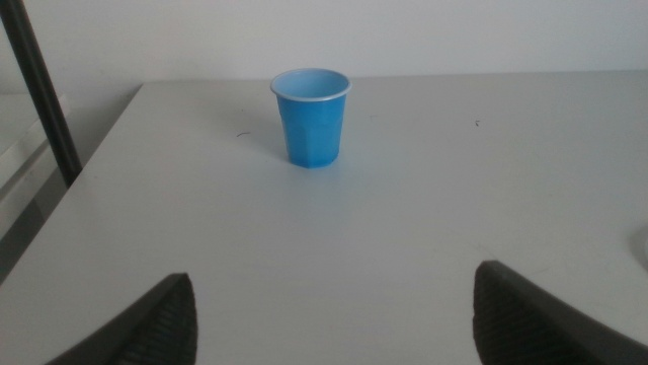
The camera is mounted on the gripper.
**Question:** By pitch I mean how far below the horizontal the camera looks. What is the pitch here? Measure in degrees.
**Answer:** 34°

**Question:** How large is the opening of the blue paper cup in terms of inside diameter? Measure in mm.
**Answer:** 62 millimeters

